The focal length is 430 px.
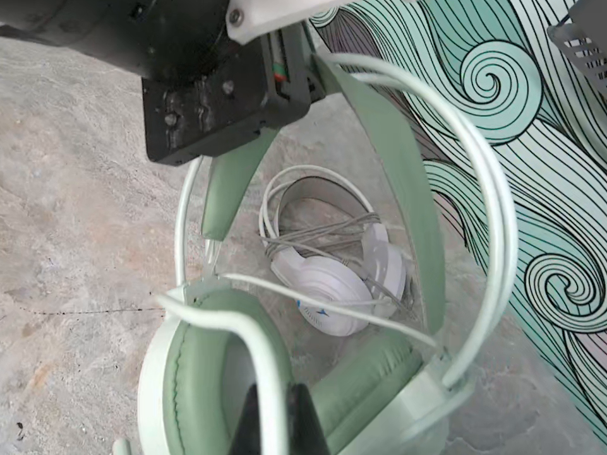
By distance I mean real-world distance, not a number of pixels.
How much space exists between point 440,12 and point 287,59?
621 mm

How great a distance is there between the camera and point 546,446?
2.066 ft

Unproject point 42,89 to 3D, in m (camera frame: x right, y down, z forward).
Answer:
(-0.350, -0.173, 0.530)

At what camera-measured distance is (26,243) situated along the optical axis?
44.9 cm

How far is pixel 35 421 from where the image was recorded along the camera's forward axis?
1.300 ft

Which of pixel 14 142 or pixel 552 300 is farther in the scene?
pixel 552 300

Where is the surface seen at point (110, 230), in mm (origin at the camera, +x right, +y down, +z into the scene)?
(-228, 1, 495)

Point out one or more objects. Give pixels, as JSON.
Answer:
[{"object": "smooth mint headband", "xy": [393, 157]}, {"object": "thin pale cable", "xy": [252, 335]}]

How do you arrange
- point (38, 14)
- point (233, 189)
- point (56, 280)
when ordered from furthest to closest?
point (56, 280)
point (233, 189)
point (38, 14)

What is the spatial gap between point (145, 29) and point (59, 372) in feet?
1.285

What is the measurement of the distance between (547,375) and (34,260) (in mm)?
705

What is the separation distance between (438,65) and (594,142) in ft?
0.812

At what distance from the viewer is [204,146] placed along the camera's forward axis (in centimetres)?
16.6

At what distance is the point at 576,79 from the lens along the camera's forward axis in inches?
22.20

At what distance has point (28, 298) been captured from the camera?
430 millimetres

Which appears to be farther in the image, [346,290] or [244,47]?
[346,290]

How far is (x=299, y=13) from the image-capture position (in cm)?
13.9

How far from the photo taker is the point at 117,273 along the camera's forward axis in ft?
1.567
